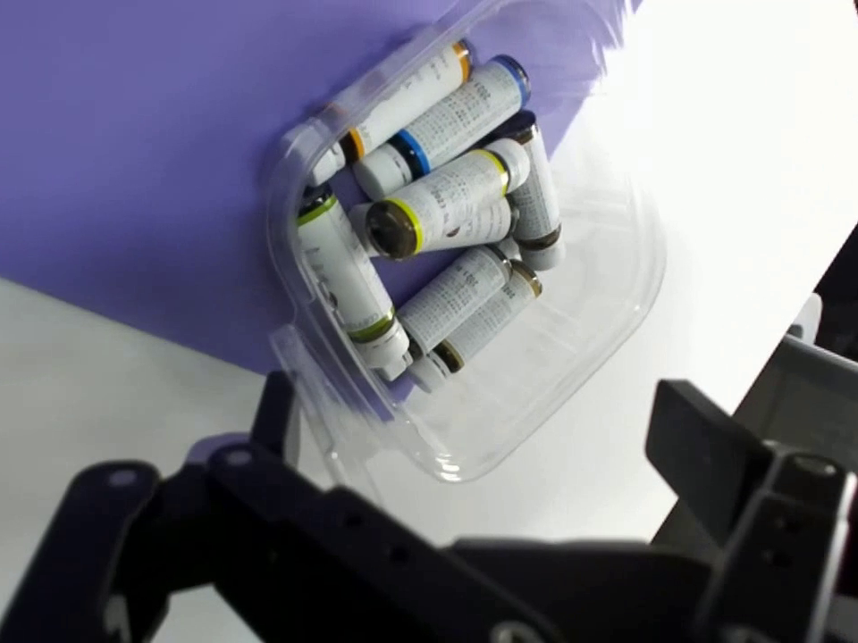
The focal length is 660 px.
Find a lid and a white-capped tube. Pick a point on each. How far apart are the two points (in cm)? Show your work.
Lid: at (508, 150), depth ~ 27.4 cm
White-capped tube: at (492, 95), depth ~ 26.3 cm
Gap in the image plane ~ 2.1 cm
Depth gap = 27.4 - 26.3 = 1.1 cm
Distance = sqrt(gap in the image plane**2 + depth gap**2) = sqrt(2.1**2 + 1.1**2) = 2.4 cm
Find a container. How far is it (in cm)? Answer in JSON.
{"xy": [457, 427], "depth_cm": 37.4}
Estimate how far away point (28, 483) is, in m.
0.249
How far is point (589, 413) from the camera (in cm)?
44.7
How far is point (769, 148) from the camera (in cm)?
43.2
